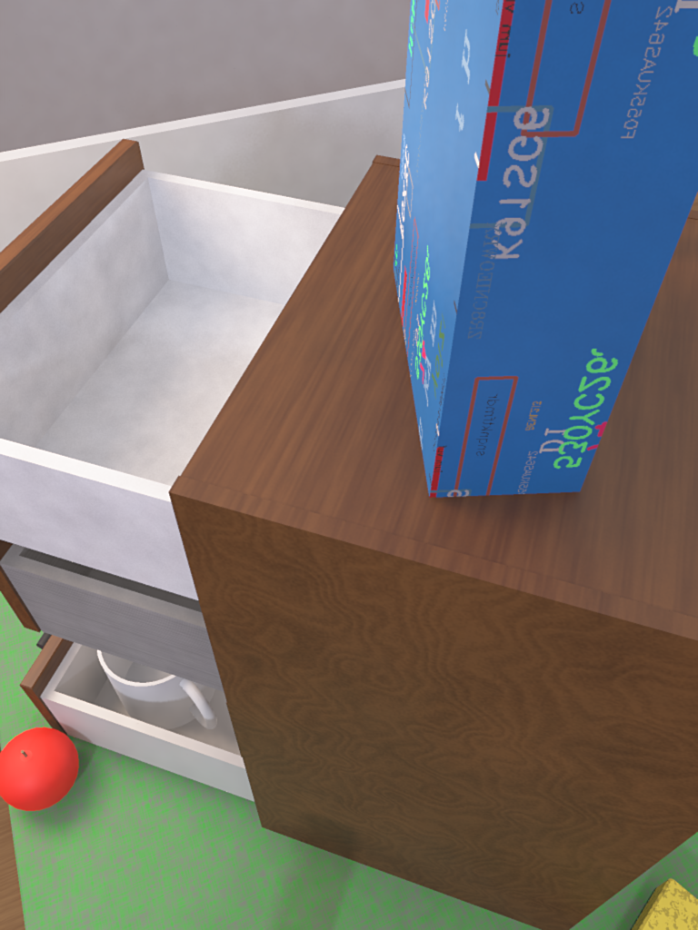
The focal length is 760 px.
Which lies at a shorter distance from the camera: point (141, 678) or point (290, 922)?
point (290, 922)
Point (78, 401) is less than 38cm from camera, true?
No
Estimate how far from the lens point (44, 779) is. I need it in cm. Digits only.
63.0
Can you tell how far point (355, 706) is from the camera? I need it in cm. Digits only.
39.6
